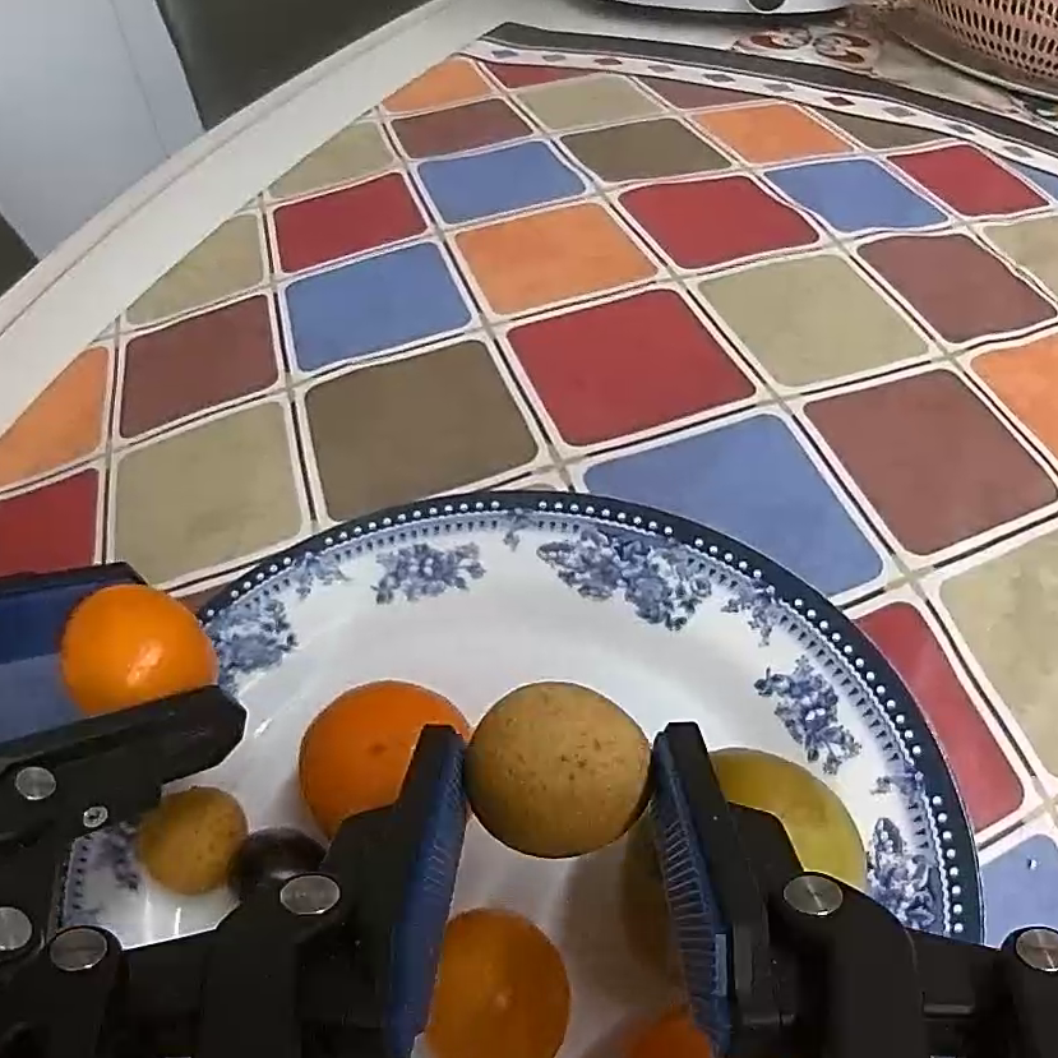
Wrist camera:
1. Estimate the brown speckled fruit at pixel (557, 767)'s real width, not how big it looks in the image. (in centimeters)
The physical width of the brown speckled fruit at pixel (557, 767) comes out to 2.6 centimeters.
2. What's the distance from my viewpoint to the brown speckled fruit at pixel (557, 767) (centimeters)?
In this image, the depth of the brown speckled fruit at pixel (557, 767) is roughly 10.3 centimeters.
